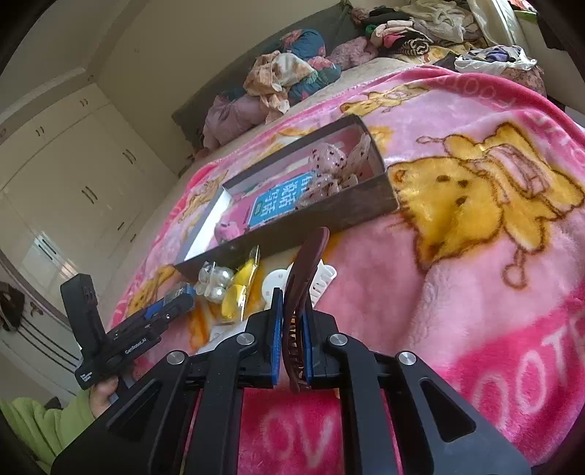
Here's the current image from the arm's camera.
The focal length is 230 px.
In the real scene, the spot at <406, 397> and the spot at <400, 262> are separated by 4.8 inches, point to point.
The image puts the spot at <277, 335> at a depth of 3.2 inches.
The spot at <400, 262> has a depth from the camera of 6.0 inches.
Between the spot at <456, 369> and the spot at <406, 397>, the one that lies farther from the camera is the spot at <456, 369>.
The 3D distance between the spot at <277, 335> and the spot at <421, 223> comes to 5.6 inches.
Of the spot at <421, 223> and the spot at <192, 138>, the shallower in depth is the spot at <421, 223>.
